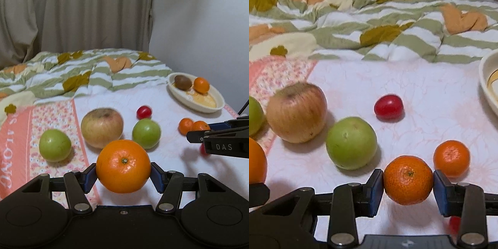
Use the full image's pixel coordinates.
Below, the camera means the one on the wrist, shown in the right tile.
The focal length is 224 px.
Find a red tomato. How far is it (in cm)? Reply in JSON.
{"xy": [389, 106], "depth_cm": 25.8}
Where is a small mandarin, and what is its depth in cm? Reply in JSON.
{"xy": [408, 182], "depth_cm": 12.4}
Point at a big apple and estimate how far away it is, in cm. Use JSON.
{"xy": [296, 113], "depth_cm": 20.6}
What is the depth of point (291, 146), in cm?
24.1
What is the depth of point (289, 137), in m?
0.22
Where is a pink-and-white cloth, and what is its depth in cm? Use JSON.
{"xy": [433, 94], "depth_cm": 30.1}
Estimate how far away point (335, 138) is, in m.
0.20
